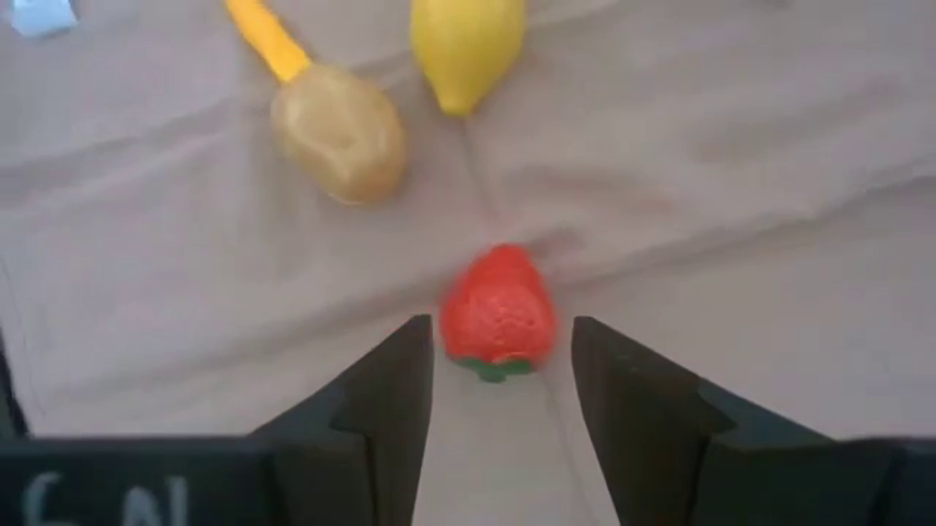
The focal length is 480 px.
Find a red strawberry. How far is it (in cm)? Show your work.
Pixel: (497, 313)
Edges: (477, 257), (513, 373)
Size in pixels = √((513 − 477)² + (373 − 257)²) = 121 px
Physical size ≈ 4.4 cm
Distance from the camera = focal length × physical size ÷ size in pixels = 480 × 4.4 ÷ 121 = 17.5 cm
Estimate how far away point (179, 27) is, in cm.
21.6
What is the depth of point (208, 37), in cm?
21.5
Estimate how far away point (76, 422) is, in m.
0.217
